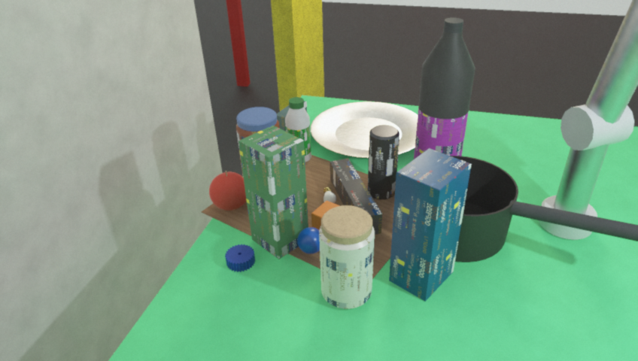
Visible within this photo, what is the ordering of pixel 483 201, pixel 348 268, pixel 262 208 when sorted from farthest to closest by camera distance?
pixel 483 201, pixel 262 208, pixel 348 268

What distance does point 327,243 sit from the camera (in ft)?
2.156

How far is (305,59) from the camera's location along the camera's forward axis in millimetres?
2617

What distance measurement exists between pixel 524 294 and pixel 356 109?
0.629 meters

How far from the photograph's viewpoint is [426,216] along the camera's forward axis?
0.647 metres

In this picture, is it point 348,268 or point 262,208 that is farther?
point 262,208

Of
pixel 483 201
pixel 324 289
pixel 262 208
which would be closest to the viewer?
pixel 324 289

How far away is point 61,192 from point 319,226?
0.487 meters

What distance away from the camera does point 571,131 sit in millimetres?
752

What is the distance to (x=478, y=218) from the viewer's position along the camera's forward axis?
735mm

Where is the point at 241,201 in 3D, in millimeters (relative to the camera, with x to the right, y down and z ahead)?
(-139, 38, 893)

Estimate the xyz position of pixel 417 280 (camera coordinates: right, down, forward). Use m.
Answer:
(0.141, 0.144, 0.716)

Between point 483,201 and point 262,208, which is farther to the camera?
point 483,201

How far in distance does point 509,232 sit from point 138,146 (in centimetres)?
80.3

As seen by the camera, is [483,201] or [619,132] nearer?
[619,132]

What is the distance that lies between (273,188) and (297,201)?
0.212ft

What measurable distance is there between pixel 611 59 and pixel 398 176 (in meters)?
0.331

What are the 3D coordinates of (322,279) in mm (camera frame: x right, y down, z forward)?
(5, 141, 711)

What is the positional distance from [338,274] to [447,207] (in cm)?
17.0

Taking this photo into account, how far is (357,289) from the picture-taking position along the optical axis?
0.692m

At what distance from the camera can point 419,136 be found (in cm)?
91.2

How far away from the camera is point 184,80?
128.4 cm

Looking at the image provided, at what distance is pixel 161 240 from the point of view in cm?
127.8
